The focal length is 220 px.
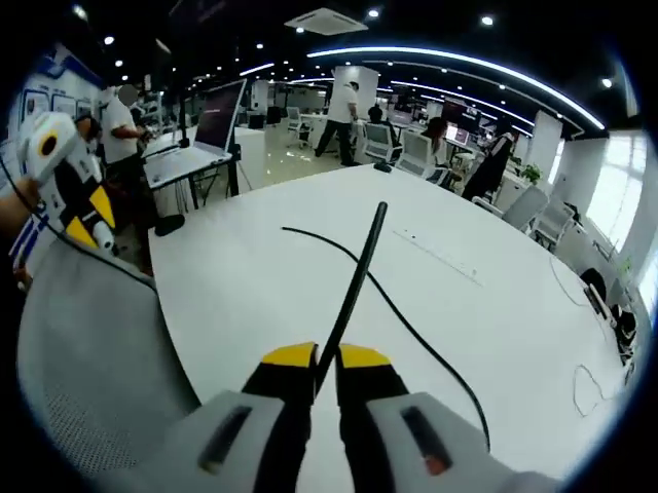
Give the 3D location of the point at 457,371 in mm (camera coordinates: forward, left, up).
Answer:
(266, -209, -199)

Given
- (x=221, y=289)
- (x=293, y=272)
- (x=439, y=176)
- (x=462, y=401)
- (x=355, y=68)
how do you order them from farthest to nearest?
(x=355, y=68) → (x=439, y=176) → (x=293, y=272) → (x=221, y=289) → (x=462, y=401)

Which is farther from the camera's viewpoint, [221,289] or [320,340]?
[221,289]

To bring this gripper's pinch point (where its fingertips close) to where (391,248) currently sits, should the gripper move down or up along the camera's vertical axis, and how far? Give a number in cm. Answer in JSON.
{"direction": "up", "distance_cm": 6.5}

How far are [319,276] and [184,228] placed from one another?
0.41 metres

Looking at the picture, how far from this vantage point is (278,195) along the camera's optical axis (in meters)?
0.70

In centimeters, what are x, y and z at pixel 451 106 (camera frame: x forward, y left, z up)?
(222.5, -176.0, 204.3)

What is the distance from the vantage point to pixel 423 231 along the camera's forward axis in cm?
59.6

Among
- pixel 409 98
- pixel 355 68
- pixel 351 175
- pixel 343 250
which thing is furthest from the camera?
pixel 355 68

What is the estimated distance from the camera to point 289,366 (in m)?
0.08

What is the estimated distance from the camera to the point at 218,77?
3.92 meters

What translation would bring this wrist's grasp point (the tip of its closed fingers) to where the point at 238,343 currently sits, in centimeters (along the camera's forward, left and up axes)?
(16.5, 14.3, -8.3)

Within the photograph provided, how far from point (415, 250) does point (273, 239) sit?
351mm

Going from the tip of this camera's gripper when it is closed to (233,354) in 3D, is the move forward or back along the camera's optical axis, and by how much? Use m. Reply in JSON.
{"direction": "forward", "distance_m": 0.148}

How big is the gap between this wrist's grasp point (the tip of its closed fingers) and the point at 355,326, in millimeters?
226

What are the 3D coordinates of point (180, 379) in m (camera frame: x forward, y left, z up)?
(0.226, 0.224, -0.197)

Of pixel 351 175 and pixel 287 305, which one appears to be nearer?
pixel 287 305

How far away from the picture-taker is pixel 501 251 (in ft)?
1.85

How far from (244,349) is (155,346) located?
16.1 cm

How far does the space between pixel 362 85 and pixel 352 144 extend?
248.3 cm

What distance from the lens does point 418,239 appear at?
558mm

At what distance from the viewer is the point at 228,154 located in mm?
563

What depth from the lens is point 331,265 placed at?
1.480 feet

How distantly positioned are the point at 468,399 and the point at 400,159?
2.69 meters

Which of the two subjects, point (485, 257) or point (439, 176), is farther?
point (439, 176)

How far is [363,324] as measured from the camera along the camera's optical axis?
34.2cm

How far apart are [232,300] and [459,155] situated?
330.6 centimetres
